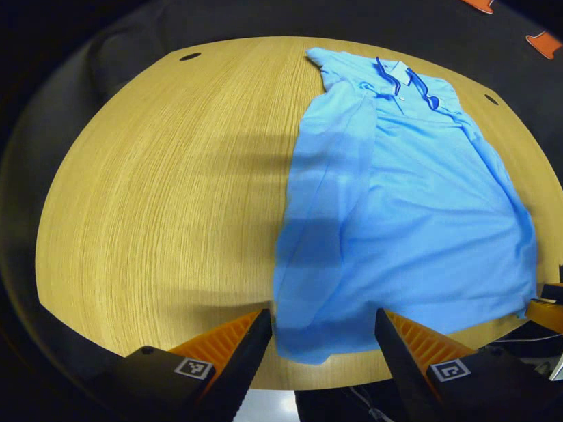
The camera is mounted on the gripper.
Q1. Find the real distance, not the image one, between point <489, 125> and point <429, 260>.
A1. approximately 402 millimetres

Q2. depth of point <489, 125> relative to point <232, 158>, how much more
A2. approximately 44 millimetres

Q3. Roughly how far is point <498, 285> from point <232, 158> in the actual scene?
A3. approximately 330 millimetres

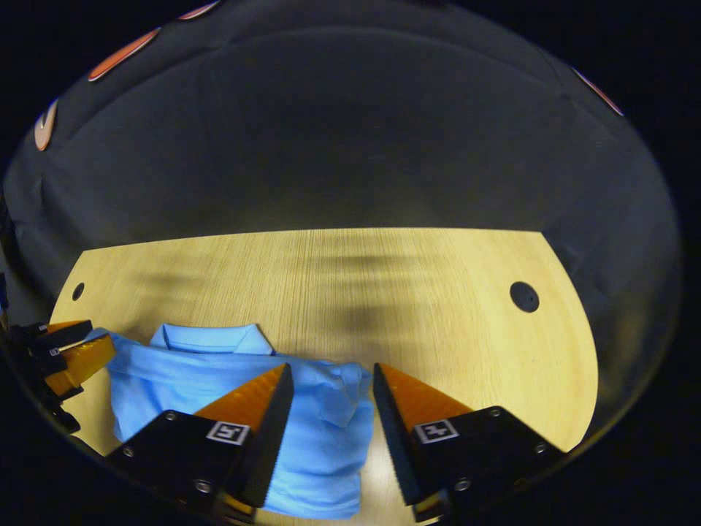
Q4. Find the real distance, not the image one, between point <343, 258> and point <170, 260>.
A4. approximately 270 millimetres

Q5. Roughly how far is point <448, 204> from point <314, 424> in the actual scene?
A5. approximately 305 millimetres

